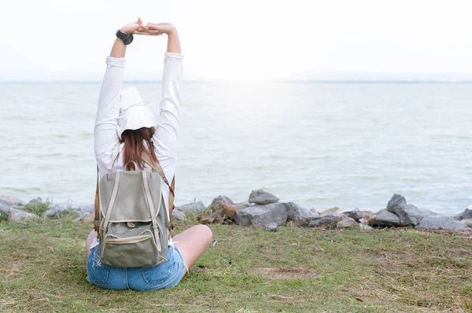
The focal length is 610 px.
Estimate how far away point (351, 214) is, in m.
7.07
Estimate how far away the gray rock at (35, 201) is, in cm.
760.5
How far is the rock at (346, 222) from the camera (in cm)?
623.8
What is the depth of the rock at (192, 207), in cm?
727.0
